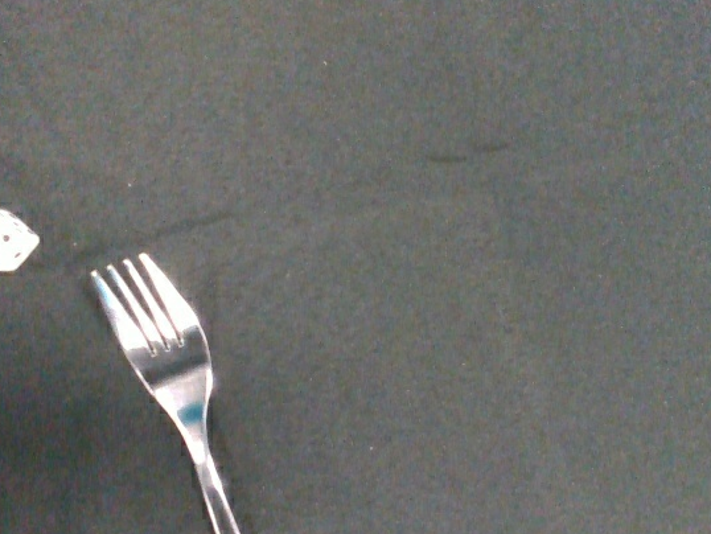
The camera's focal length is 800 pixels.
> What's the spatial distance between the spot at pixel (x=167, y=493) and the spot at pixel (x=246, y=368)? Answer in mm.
53 millimeters
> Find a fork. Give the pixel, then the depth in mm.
(x=169, y=368), 292 millimeters
